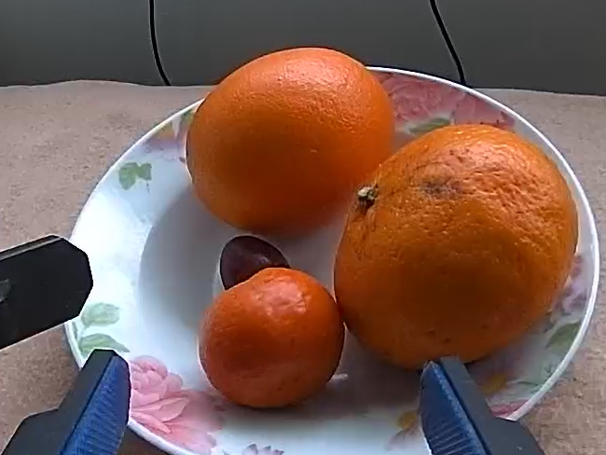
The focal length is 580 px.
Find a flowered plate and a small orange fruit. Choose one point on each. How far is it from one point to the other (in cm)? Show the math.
Flowered plate: pixel (150, 241), depth ≈ 21.3 cm
Small orange fruit: pixel (274, 334), depth ≈ 14.7 cm
Difference in the image plane ≈ 5.1 cm
Depth difference = 21.3 - 14.7 = 6.6 cm
Straight-line distance = √(difference in the image plane² + depth difference²) = √(5.1² + 6.6²) = 8.3 cm
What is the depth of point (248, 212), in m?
0.193
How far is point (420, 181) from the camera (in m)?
0.140
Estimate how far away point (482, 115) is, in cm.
21.6
